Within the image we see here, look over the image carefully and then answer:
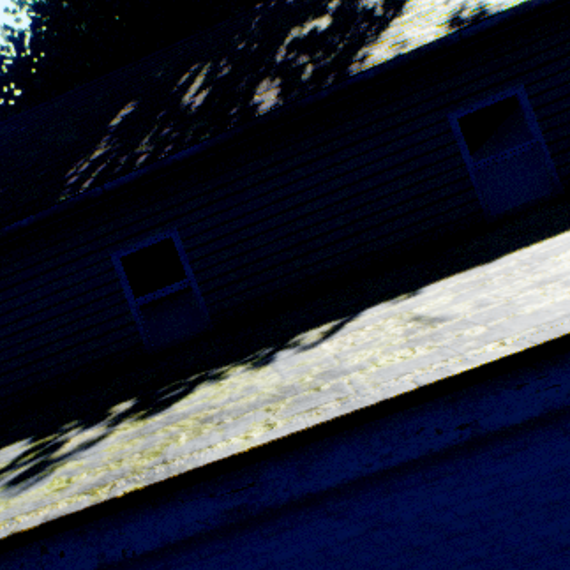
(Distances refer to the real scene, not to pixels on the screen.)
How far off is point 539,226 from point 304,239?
296 cm

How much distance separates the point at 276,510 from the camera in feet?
9.58

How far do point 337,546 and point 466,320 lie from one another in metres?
1.68

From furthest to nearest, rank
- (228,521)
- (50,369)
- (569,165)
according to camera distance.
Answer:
(569,165) → (50,369) → (228,521)

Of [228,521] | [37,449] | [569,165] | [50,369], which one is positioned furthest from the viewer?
[569,165]

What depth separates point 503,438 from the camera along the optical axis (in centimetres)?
300

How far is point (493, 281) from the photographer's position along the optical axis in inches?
182

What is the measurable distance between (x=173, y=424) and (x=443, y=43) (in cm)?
647

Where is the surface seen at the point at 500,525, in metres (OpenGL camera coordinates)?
(1.11, -1.26, -2.94)

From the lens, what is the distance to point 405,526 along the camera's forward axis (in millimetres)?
2928

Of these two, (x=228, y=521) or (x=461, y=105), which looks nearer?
(x=228, y=521)

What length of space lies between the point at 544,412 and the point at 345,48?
24.8ft

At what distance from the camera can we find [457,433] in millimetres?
2940

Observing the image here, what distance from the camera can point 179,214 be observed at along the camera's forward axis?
323 inches

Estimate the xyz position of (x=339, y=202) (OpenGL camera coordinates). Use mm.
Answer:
(704, 1074, -8273)

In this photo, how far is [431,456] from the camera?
9.77 feet

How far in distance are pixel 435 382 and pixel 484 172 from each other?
13.0 meters

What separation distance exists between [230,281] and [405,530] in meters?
5.53

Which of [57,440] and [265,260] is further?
[265,260]

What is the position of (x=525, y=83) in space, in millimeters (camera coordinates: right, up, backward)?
(3108, 2560, -8519)

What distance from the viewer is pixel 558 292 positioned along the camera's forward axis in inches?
145

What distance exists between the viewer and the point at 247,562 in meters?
2.88

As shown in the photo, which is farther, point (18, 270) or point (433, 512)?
point (18, 270)
